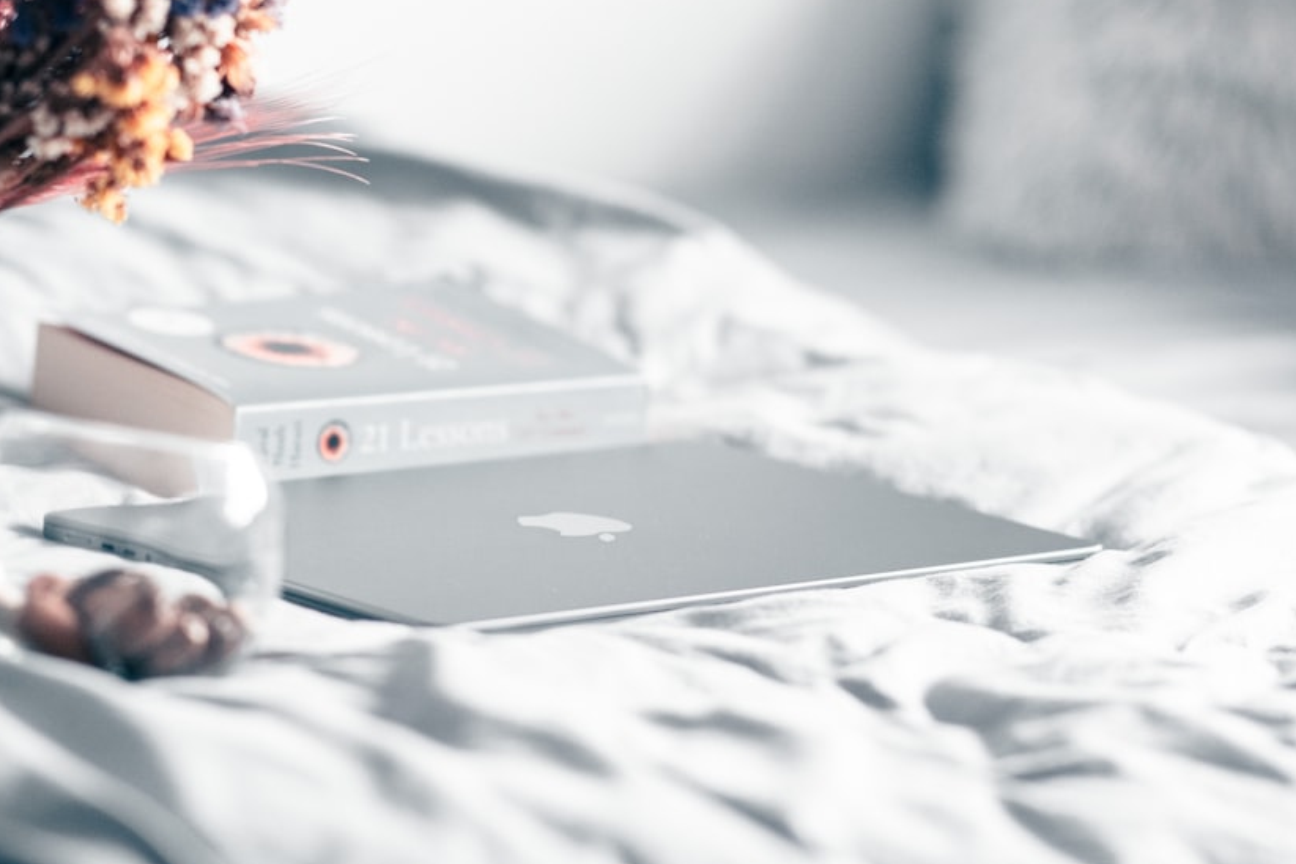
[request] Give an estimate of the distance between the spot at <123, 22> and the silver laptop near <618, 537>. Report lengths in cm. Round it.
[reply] About 26 cm apart.
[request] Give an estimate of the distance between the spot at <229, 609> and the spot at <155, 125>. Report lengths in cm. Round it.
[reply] About 13 cm apart.
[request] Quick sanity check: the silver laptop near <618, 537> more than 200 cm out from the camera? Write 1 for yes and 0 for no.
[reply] 0
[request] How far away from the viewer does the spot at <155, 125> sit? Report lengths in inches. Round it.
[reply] It's 33 in away.
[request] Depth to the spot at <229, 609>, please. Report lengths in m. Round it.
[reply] I'd estimate 0.83 m.
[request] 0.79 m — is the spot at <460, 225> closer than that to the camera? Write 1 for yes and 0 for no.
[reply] 0
